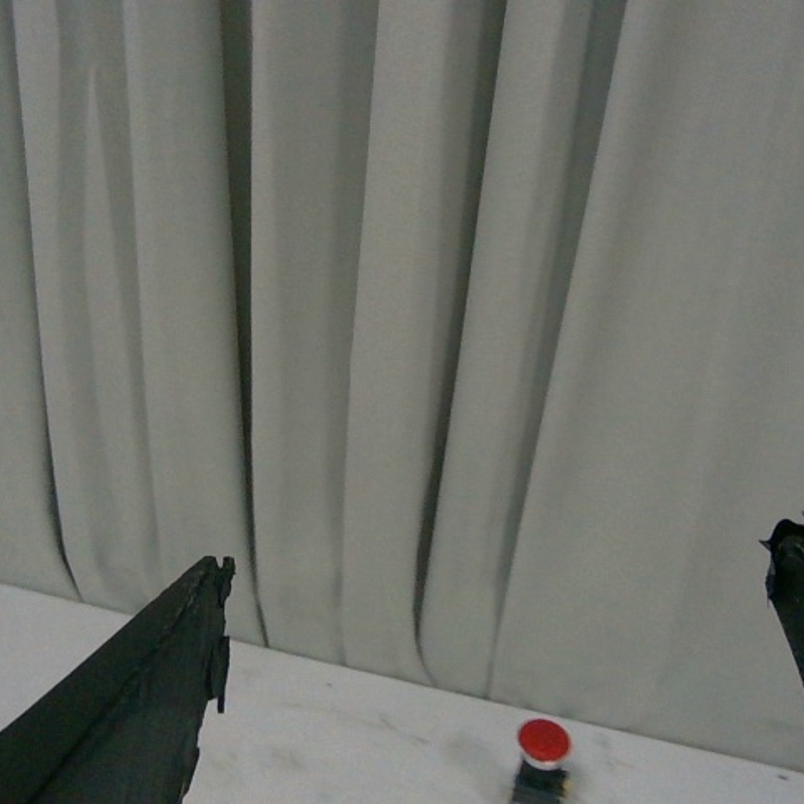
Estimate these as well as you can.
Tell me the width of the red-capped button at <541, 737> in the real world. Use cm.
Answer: around 3.5 centimeters
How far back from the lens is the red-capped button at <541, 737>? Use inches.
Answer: around 19.0 inches
